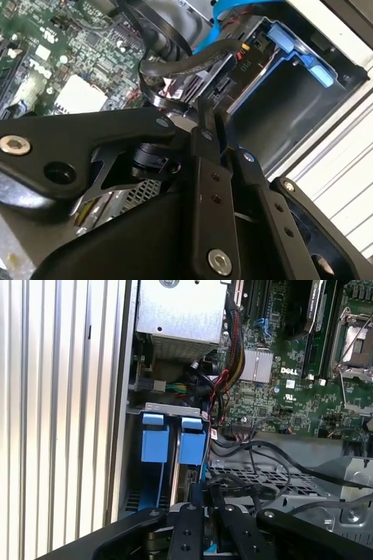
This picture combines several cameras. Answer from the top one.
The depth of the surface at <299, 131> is 20 cm.
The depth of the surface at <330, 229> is 10 cm.
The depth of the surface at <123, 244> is 7 cm.
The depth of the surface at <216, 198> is 9 cm.
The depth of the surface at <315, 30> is 16 cm.
